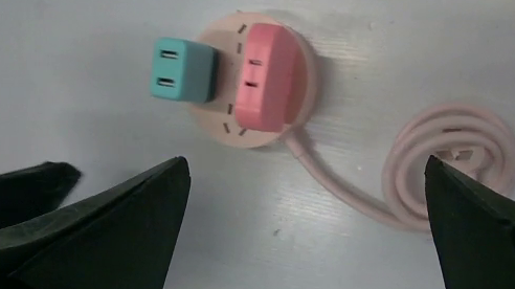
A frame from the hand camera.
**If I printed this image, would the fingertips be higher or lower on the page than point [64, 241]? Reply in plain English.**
The fingertips are higher in the image.

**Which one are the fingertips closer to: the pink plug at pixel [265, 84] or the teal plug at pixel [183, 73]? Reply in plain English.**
The pink plug is nearer.

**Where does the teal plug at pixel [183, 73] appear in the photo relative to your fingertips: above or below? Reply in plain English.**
The teal plug at pixel [183, 73] appears above the fingertips in the photo.

